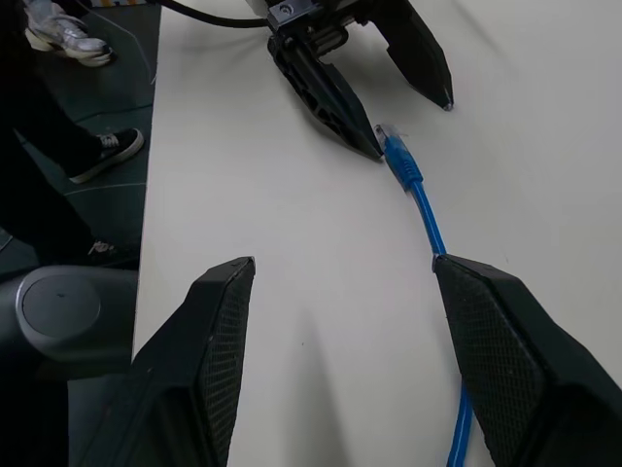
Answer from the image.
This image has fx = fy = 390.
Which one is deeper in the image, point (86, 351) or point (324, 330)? Point (86, 351).
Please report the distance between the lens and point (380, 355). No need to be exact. 6 inches.
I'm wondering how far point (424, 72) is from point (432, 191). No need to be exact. 3 inches.
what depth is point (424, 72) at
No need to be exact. 9 inches.
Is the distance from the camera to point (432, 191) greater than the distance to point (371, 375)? Yes.
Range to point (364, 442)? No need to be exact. 5 inches.
